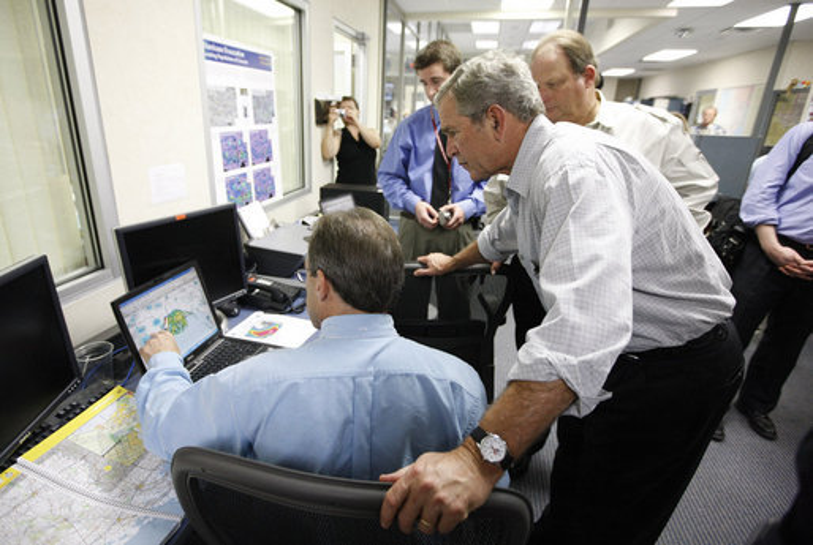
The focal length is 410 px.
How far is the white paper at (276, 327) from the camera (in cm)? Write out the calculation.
Edges: (235, 324), (313, 334)
Real size ≈ 28.3 cm
Size in pixels = sqrt((313 - 235)^2 + (334 - 324)^2) = 79 px
Depth = focal length * real size / size in pixels = 410 * 28.3 / 79 = 146.9 cm
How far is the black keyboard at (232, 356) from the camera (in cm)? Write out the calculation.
Edges: (192, 379), (269, 345)
Real size ≈ 26.9 cm
Size in pixels = sqrt((269 - 192)^2 + (379 - 345)^2) = 84 px
Depth = focal length * real size / size in pixels = 410 * 26.9 / 84 = 131.3 cm
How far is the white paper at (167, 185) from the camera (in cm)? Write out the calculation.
Edges: (168, 164), (168, 202)
Real size ≈ 14.9 cm
Size in pixels = 202 - 164 = 38 px
Depth = focal length * real size / size in pixels = 410 * 14.9 / 38 = 160.8 cm
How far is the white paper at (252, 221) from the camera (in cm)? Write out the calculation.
Edges: (246, 204), (263, 236)
Real size ≈ 18.0 cm
Size in pixels = sqrt((263 - 246)^2 + (236 - 204)^2) = 36 px
Depth = focal length * real size / size in pixels = 410 * 18.0 / 36 = 205.0 cm
